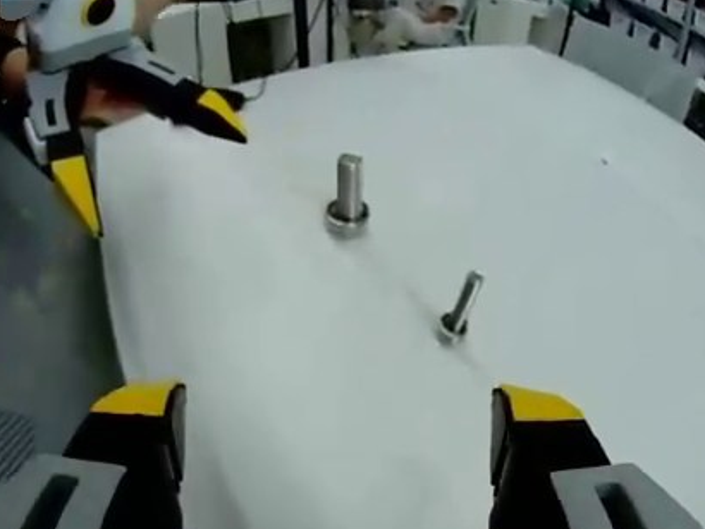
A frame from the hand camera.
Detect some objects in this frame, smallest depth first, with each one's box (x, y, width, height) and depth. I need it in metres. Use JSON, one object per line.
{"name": "silver metal bolt", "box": [437, 271, 46, 74], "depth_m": 0.211}
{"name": "silver metal bolt", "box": [325, 155, 45, 84], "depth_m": 0.286}

